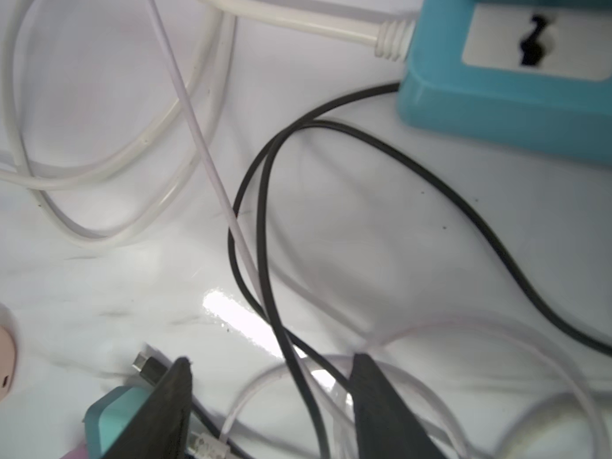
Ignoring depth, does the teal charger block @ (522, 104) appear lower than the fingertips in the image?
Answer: No.
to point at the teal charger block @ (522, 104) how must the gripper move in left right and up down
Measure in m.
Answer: Right by 0.070 m; up by 0.076 m.
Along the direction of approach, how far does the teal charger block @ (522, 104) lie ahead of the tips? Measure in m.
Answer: 0.023 m.
